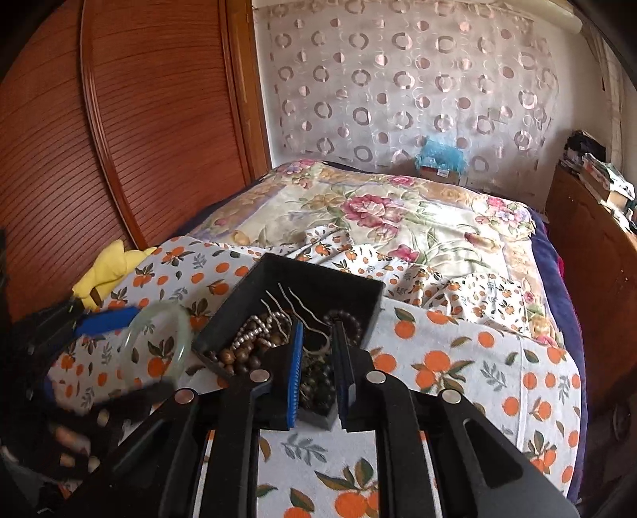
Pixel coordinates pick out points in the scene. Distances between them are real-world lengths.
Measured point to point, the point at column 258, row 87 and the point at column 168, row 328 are 2213mm apart.
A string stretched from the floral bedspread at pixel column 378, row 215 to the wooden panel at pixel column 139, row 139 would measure 979mm.
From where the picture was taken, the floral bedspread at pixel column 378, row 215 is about 941mm away.
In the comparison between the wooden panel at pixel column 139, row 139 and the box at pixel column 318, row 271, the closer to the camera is the box.
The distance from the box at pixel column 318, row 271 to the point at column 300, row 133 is 2062mm.
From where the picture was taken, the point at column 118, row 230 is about 681mm away.
